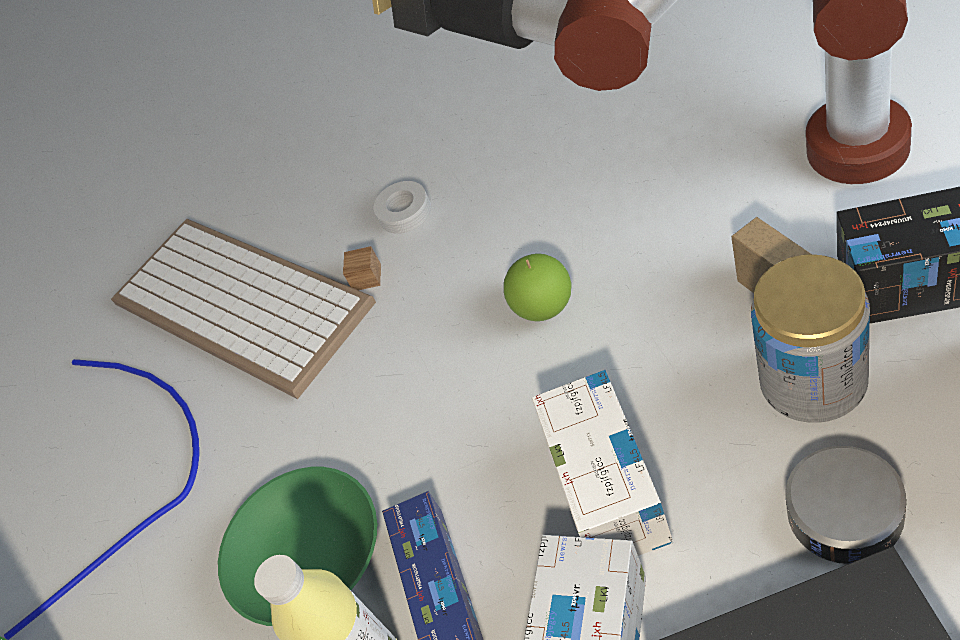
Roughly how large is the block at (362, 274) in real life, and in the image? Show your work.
Physical size: about 4.2 cm
Edges: (357, 249), (366, 288)
Size in pixels = sqrt((366 - 357)^2 + (288 - 249)^2) = 40 px
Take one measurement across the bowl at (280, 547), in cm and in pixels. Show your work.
Physical size: about 14.6 cm
Edges: (218, 576), (373, 506)
Size in pixels = sqrt((373 - 218)^2 + (576 - 506)^2) = 170 px
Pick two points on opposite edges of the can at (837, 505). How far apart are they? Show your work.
Physical size: about 8.7 cm
Edges: (790, 524), (901, 480)
Size in pixels = sqrt((901 - 790)^2 + (524 - 480)^2) = 119 px
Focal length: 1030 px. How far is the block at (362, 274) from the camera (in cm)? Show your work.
Distance = focal length * physical size / size in pixels = 1030 * 4.2 / 40 = 108.2 cm
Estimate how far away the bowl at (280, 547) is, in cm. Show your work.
Distance = focal length * physical size / size in pixels = 1030 * 14.6 / 170 = 88.5 cm
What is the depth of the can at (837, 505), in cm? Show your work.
Distance = focal length * physical size / size in pixels = 1030 * 8.7 / 119 = 75.3 cm
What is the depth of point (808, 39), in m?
1.117
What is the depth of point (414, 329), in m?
1.026
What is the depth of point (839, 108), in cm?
93.6
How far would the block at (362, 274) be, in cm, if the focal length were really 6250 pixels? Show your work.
Distance = focal length * physical size / size in pixels = 6250 * 4.2 / 40 = 656.2 cm
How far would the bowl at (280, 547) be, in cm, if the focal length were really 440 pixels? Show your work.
Distance = focal length * physical size / size in pixels = 440 * 14.6 / 170 = 37.8 cm
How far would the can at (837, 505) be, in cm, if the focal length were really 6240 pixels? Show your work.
Distance = focal length * physical size / size in pixels = 6240 * 8.7 / 119 = 456.2 cm
